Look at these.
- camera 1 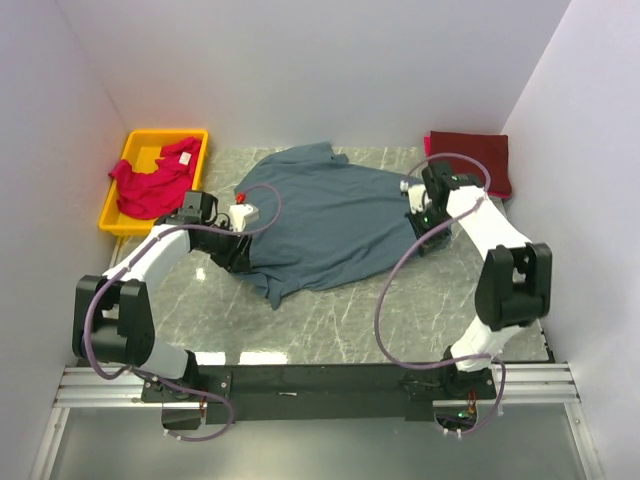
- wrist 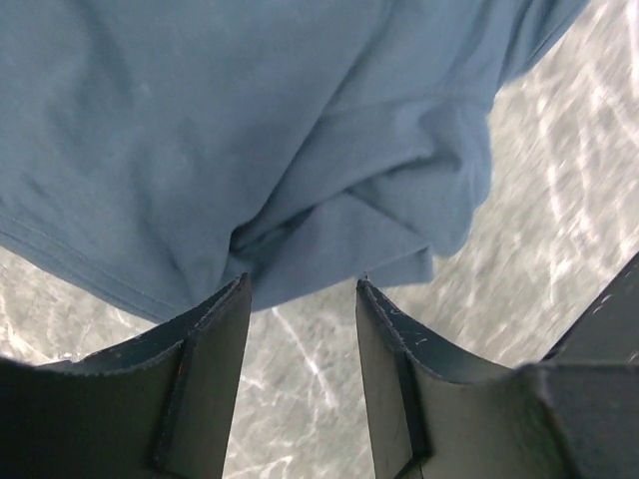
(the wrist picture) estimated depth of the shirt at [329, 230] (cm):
19.4
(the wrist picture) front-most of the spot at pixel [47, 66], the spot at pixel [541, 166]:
spot at pixel [47, 66]
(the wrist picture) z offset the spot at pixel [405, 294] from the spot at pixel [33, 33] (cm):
8.6
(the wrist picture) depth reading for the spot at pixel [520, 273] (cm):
27.4
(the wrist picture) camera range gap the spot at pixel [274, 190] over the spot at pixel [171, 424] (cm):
12.0
